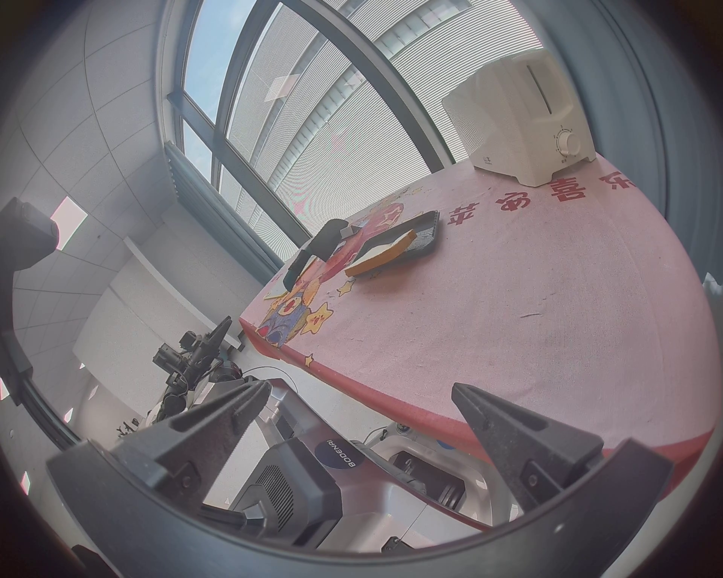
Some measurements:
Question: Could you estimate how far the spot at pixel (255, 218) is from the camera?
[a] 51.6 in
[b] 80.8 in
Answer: b

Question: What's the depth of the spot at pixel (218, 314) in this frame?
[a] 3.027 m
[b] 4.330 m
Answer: a

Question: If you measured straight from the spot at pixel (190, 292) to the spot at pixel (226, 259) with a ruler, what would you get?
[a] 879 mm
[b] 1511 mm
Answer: a

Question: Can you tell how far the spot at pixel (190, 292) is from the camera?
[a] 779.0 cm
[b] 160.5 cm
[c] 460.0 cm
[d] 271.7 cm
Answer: d

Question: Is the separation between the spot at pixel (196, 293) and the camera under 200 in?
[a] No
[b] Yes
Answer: b

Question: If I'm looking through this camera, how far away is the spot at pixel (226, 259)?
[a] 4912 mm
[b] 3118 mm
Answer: b

